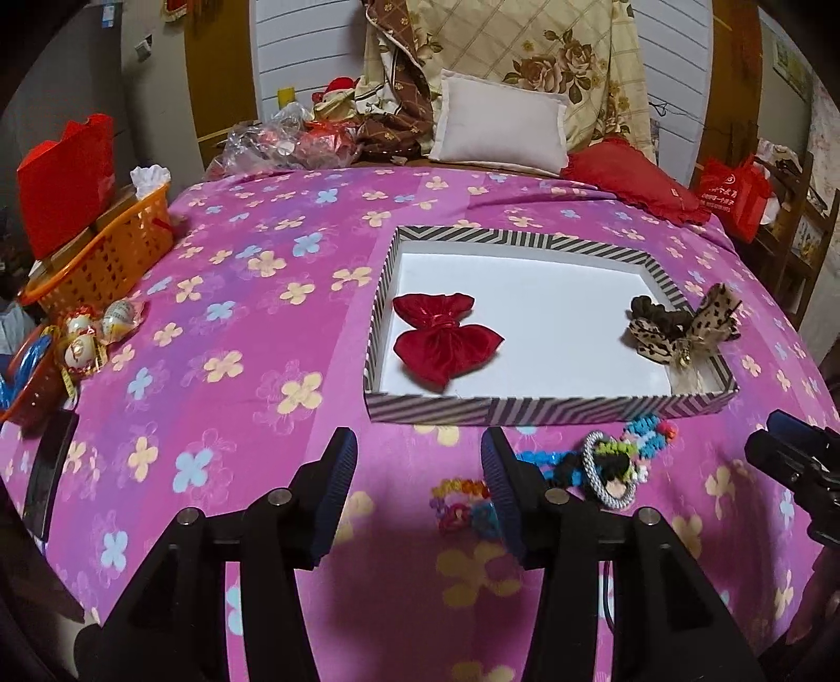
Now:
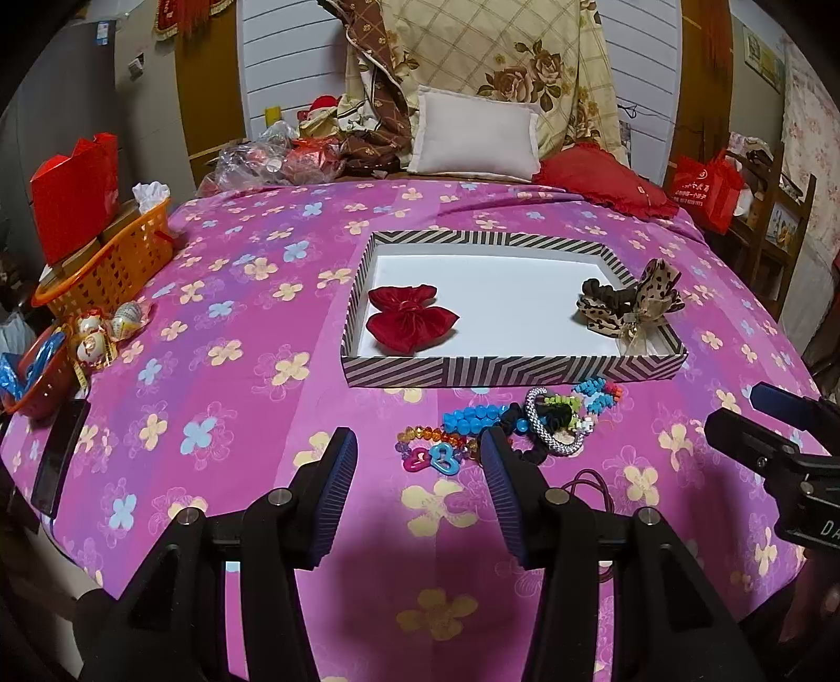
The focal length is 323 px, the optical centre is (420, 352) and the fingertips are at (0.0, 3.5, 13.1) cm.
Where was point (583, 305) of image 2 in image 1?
[636, 327]
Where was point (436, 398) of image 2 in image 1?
[475, 439]
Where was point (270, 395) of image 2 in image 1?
[275, 426]
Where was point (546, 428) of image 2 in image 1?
[600, 479]
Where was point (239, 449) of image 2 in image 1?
[239, 492]
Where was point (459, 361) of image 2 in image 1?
[510, 402]
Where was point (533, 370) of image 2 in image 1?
[589, 410]
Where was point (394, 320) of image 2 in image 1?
[426, 340]
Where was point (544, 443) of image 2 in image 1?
[597, 497]
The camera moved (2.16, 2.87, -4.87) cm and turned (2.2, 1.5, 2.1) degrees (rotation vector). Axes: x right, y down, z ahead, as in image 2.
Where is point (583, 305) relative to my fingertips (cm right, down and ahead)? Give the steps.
Same point in image 1: (636, 327)
Lens distortion: too large to triangulate
Estimated depth ≈ 29.8 cm
Right of the camera ≈ 16.6 cm
Down from the camera ≈ -4.8 cm
Offset = (right, down, depth) − fingertips = (16.6, -4.8, 29.8) − (0.0, 3.5, 13.1) = (16.6, -8.3, 16.7) cm
Would the fingertips close on that exact spot? no
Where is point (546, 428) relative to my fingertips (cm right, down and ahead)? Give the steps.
Same point in image 1: (600, 479)
Lens distortion: too large to triangulate
Estimated depth ≈ 22.2 cm
Right of the camera ≈ 9.3 cm
Down from the camera ≈ 5.6 cm
Offset = (right, down, depth) − fingertips = (9.3, 5.6, 22.2) − (0.0, 3.5, 13.1) = (9.3, 2.1, 9.1) cm
Would the fingertips close on that exact spot? no
